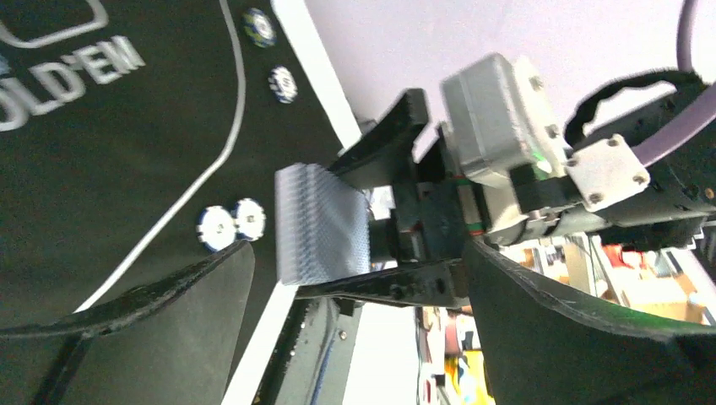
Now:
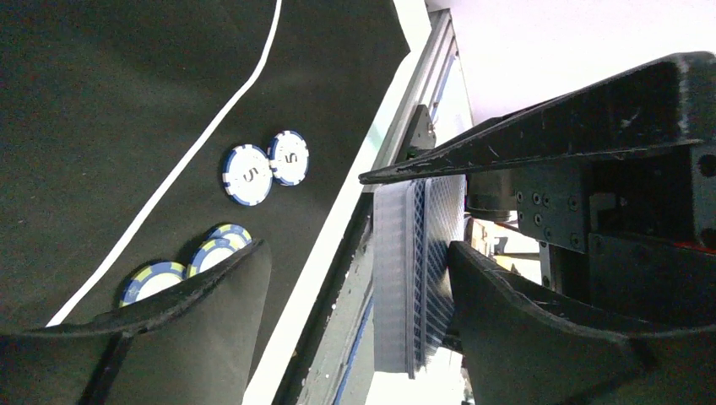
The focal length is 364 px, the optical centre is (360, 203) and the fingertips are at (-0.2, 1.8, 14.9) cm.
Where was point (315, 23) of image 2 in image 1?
[267, 125]
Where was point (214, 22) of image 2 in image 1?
[191, 119]
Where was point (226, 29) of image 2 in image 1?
[201, 125]
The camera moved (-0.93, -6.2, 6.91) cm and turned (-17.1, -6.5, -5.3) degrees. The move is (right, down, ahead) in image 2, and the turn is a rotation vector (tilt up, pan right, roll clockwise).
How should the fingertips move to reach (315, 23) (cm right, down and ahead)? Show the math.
In image 1: (267, 125)
Lens distortion: small
With the camera's turn undone = (267, 125) rotated by (17.1, 6.5, 5.3) degrees = (315, -5)
Parallax in y = -5 − 23 = -28 px
Pixels from centre = -5 − 203 = -208 px
Depth = (focal length × move down − pixels from centre × move ahead) / parallax = (364 × (-6.2) − (-208) × 6.91) / (-28) = (-2256.8 − (-1437.28)) / (-28) = -819.52 / (-28) = 29.3 cm
Right of the camera = (x − centre x) × depth / focal length = (315 − 360) × 29.3 / 364 = -3.6 cm
Down from the camera = (y − centre y) × depth / focal length = (23 − 203) × 29.3 / 364 = -14.5 cm
From the fingertips = (right, down, depth) − fingertips = (-3.6, -14.5, 29.3) − (-0.2, 1.8, 14.9) = (-3.4, -16.3, 14.4) cm
Between the fingers? no
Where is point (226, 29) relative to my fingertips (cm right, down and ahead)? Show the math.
In image 1: (201, 125)
Lens distortion: small
With the camera's turn undone = (201, 125) rotated by (17.1, 6.5, 5.3) degrees = (246, -8)
Parallax in y = -8 − 29 = -37 px
Pixels from centre = -8 − 203 = -211 px
Depth = (focal length × move down − pixels from centre × move ahead) / parallax = (364 × (-6.2) − (-211) × 6.91) / (-37) = (-2256.8 − (-1458.01)) / (-37) = -798.79 / (-37) = 21.6 cm
Right of the camera = (x − centre x) × depth / focal length = (226 − 360) × 21.6 / 364 = -8.0 cm
Down from the camera = (y − centre y) × depth / focal length = (29 − 203) × 21.6 / 364 = -10.3 cm
From the fingertips = (right, down, depth) − fingertips = (-8.0, -10.3, 21.6) − (-0.2, 1.8, 14.9) = (-7.8, -12.1, 6.7) cm
Between the fingers? no
